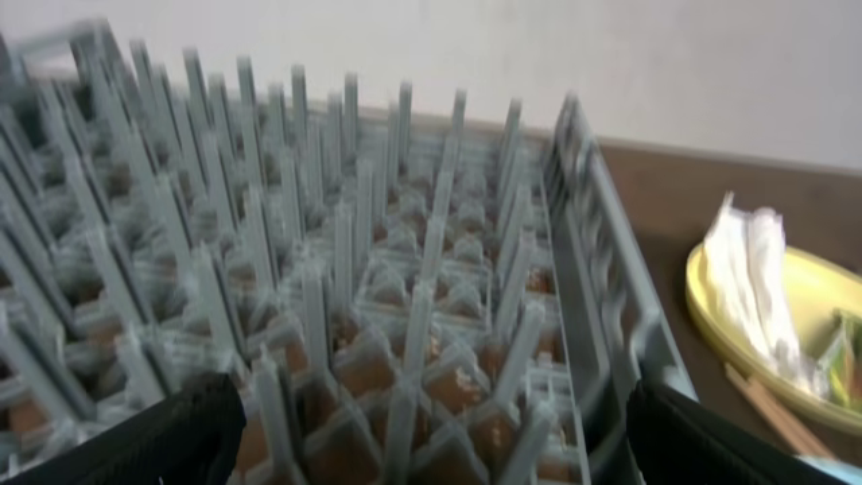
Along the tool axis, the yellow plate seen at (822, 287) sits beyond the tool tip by 10 in.
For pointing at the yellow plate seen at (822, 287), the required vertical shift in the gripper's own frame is down.
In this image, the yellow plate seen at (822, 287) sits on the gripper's right.
